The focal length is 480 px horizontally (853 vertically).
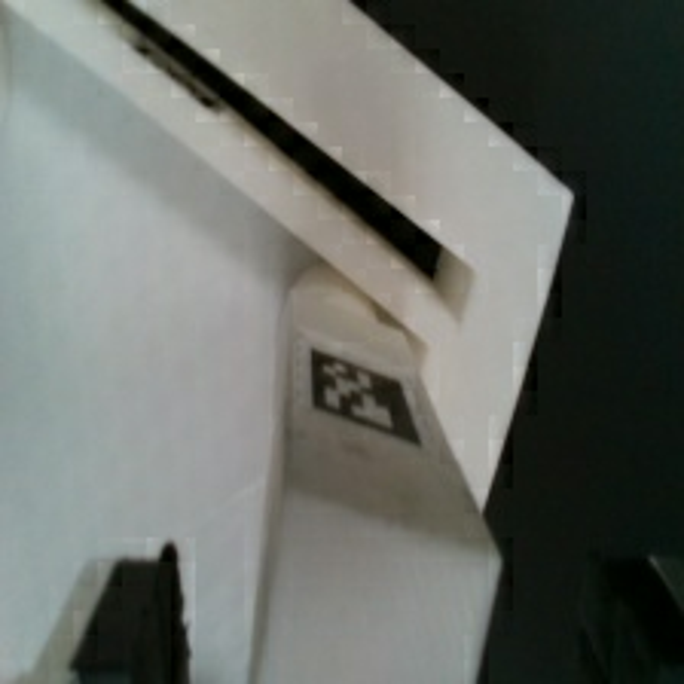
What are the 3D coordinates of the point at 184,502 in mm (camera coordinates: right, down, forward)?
(-53, 30, 158)

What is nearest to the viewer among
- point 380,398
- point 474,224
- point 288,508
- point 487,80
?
point 288,508

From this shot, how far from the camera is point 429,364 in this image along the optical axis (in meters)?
0.13

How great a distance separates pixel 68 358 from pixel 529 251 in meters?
0.14

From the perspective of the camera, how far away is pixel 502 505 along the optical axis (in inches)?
6.64

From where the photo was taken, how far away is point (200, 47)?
114mm

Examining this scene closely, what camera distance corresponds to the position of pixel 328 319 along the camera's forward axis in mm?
119

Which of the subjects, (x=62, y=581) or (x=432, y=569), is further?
(x=62, y=581)

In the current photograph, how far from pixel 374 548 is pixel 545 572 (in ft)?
0.43

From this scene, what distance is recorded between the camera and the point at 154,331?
0.487 feet

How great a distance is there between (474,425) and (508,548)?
5.1 cm

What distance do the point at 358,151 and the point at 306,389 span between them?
4.6 centimetres

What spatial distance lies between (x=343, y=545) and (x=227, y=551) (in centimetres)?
10.5

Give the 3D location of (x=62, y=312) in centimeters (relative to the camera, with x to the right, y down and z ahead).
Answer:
(-8.5, -0.4, 14.5)

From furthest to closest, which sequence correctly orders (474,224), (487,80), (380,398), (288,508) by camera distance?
(487,80), (474,224), (380,398), (288,508)

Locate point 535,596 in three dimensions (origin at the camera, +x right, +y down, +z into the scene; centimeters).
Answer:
(6.8, 5.3, 17.6)

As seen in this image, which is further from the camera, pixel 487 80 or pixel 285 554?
pixel 487 80

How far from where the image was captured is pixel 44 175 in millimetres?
139

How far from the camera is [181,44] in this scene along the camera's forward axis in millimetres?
128

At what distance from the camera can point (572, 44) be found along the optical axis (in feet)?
0.48

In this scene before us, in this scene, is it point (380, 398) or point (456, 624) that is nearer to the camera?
point (456, 624)

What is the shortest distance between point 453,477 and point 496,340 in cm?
5.4

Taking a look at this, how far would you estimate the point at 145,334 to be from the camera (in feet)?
0.49
